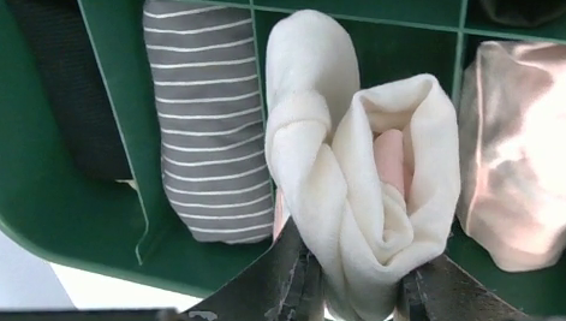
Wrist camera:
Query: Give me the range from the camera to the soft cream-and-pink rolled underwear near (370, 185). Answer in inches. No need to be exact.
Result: 4 in
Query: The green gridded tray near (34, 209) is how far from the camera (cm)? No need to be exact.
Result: 25 cm
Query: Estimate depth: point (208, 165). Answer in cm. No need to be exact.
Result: 20 cm
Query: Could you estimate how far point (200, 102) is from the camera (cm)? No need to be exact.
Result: 19 cm
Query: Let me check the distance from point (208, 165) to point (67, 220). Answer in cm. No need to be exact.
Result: 9 cm
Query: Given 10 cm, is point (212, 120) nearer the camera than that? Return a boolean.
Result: False
